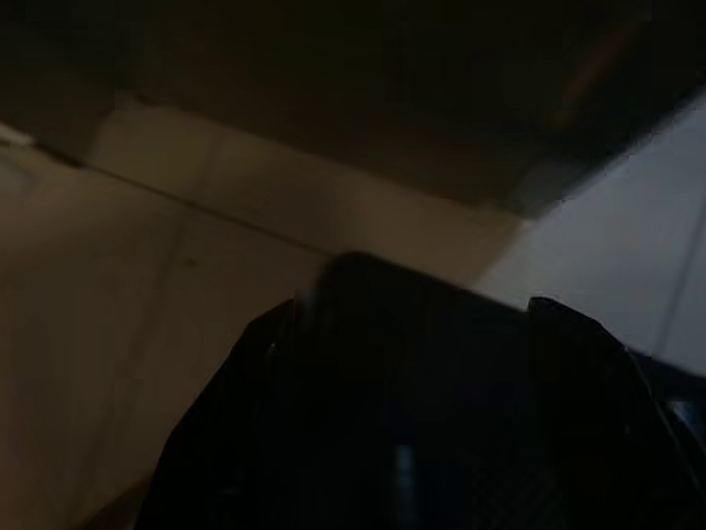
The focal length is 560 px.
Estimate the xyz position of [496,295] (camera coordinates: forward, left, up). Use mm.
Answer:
(649, -170, -36)

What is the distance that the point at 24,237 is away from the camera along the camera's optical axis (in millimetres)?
794

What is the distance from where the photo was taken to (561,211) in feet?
2.144

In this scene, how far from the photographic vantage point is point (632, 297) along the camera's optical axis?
0.637 meters

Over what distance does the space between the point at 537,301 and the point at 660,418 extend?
42 mm

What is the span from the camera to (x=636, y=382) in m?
0.076

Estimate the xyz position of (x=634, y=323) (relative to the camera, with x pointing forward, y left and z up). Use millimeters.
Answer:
(634, -329, -69)

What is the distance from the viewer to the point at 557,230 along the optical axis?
649 mm

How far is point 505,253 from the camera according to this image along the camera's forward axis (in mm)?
653

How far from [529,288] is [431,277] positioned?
0.380ft

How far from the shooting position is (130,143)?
0.769 meters

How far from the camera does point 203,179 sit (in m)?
0.742

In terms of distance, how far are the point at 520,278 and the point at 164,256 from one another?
45.1 cm

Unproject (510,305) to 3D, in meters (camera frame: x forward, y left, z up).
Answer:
(0.647, -0.186, -0.047)

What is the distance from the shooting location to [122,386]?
0.729 metres
